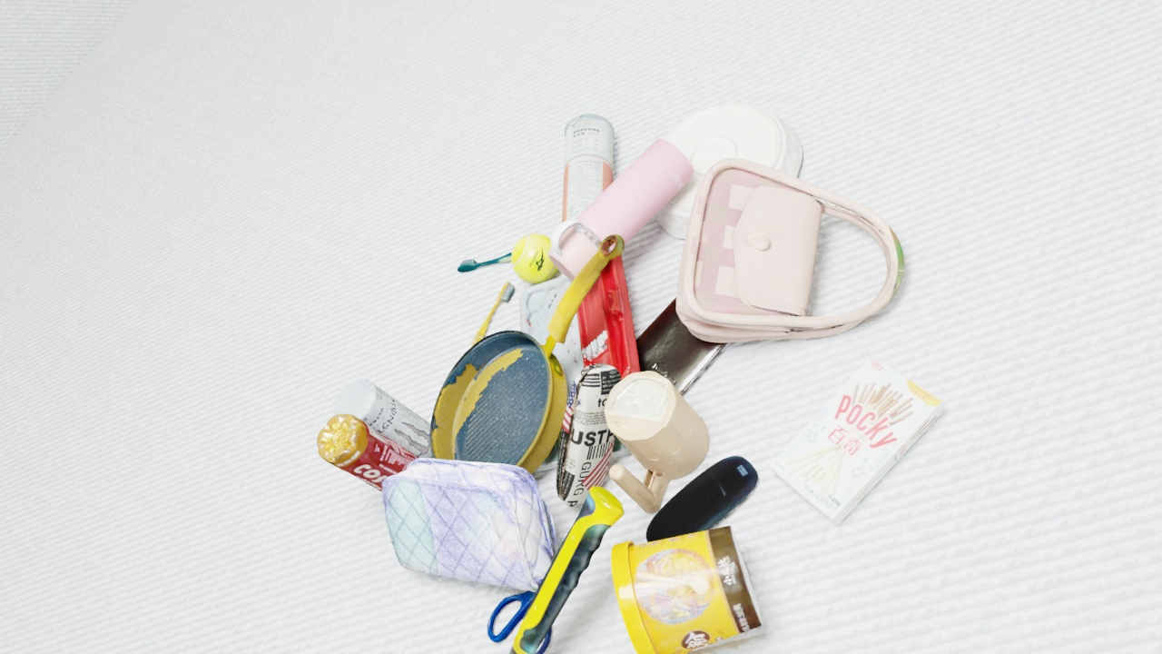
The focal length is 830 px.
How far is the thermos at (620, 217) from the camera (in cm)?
100.2
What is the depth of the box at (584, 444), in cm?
89.4
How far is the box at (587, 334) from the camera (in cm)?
102.3
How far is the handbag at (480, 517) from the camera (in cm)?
90.8
